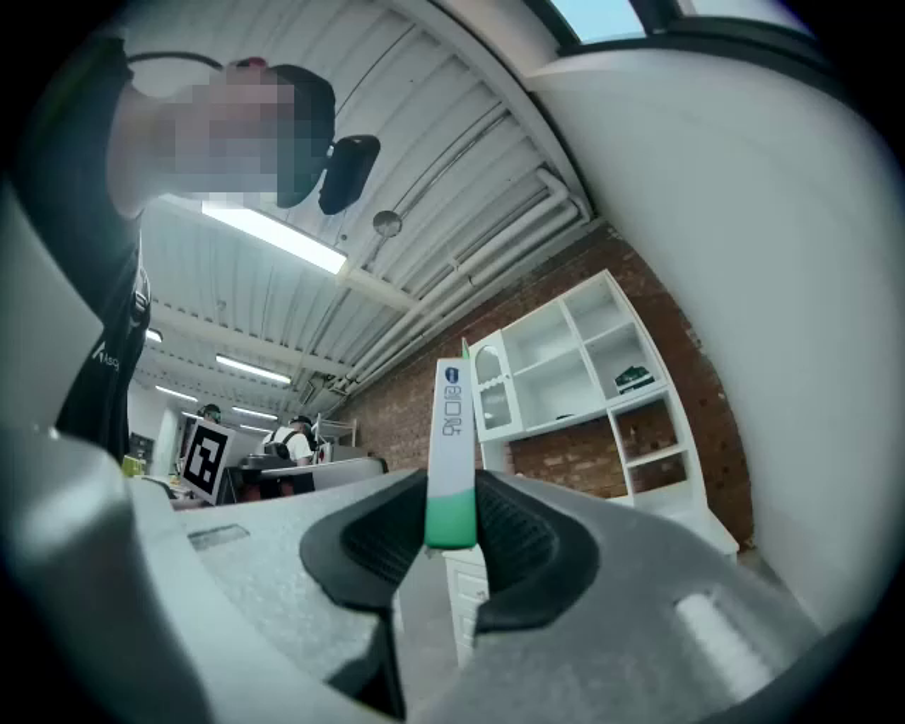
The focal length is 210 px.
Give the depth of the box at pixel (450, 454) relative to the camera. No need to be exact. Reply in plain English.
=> The camera is 0.11m from the box at pixel (450, 454).
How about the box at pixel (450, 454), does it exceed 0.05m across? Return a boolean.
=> false
